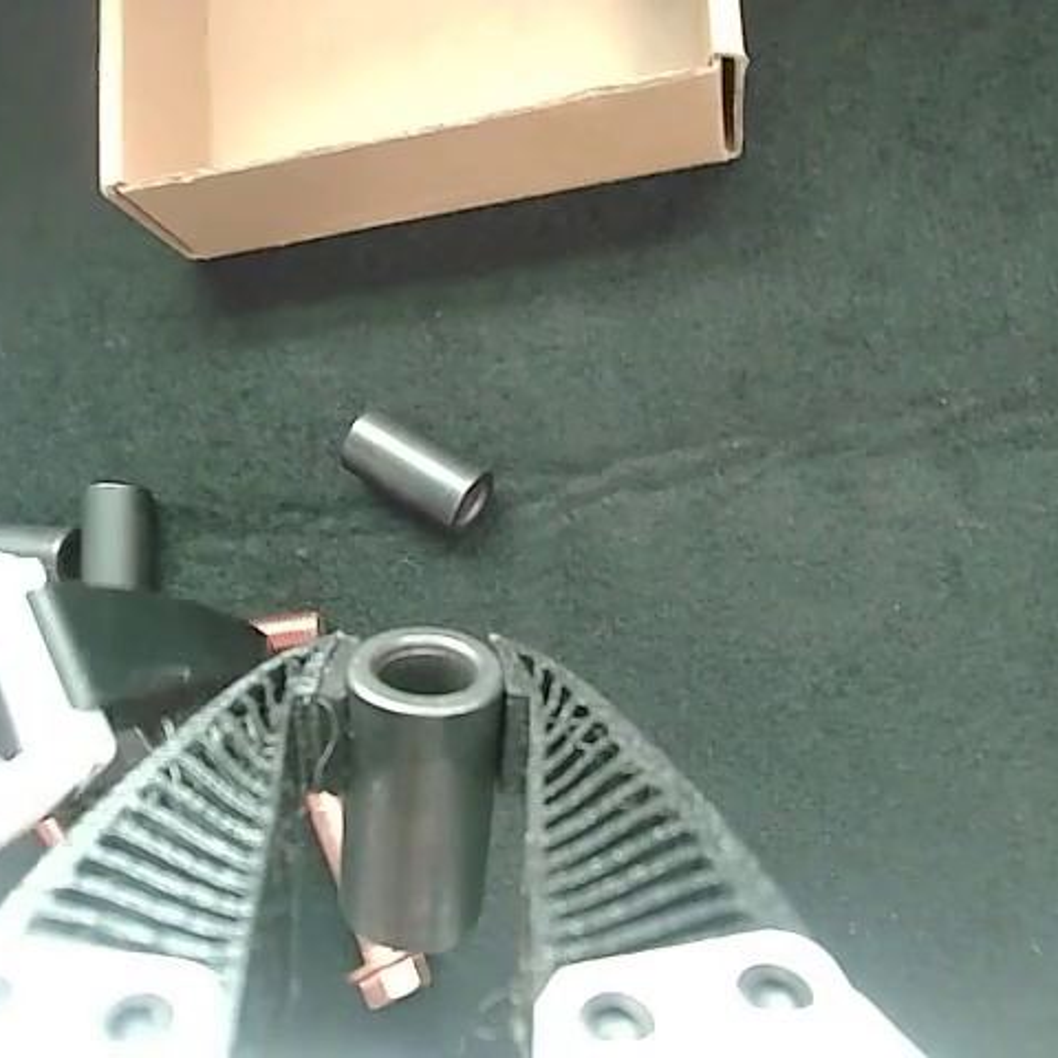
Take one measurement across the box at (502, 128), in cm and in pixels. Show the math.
True size ≈ 15.3 cm
Opposite edges: (100, 128), (741, 128)
Apparent size = 741 - 100 = 641 px
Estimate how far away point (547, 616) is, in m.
0.247
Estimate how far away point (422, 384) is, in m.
0.261
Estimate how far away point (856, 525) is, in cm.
22.8
